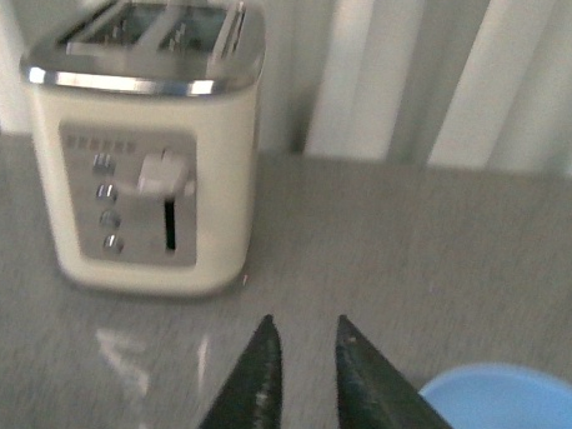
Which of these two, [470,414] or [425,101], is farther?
[425,101]

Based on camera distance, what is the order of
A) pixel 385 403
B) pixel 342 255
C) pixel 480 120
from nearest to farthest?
pixel 385 403
pixel 342 255
pixel 480 120

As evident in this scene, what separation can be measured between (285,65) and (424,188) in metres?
0.222

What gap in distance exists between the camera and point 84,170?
311 millimetres

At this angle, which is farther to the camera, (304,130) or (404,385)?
(304,130)

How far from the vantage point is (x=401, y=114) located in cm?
62.4

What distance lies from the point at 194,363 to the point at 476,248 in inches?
12.37

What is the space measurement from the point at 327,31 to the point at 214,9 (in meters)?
0.143

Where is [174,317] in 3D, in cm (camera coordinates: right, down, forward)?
(-8.7, 8.0, 38.2)

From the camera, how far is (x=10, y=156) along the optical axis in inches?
23.06

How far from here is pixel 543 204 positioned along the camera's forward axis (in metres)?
0.614

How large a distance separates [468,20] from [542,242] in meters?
0.250

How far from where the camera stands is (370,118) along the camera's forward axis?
2.018 ft

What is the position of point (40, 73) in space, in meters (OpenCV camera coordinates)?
(-0.146, -0.084, 0.289)

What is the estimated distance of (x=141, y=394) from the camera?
0.316m

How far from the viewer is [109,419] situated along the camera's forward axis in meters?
0.298

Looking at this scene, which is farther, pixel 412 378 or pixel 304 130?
pixel 304 130

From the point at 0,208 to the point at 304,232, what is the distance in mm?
310

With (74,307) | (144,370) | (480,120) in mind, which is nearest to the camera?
(144,370)

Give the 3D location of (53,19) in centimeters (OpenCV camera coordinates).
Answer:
(-26.2, -21.9, 54.7)

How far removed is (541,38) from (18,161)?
61.4cm

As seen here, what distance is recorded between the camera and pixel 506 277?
1.558 feet

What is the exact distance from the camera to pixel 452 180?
64.4cm
